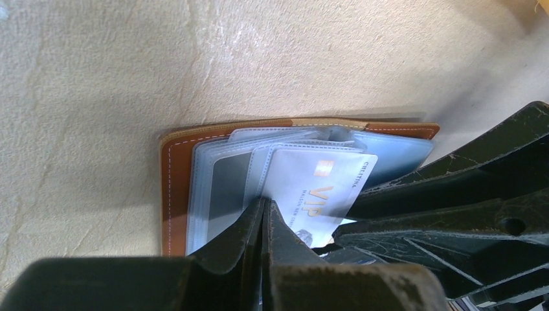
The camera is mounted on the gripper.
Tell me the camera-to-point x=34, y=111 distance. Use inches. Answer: 3 inches
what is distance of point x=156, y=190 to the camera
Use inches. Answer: 5 inches
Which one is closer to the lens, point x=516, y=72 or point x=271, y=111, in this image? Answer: point x=271, y=111
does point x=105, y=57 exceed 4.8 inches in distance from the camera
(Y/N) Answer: N
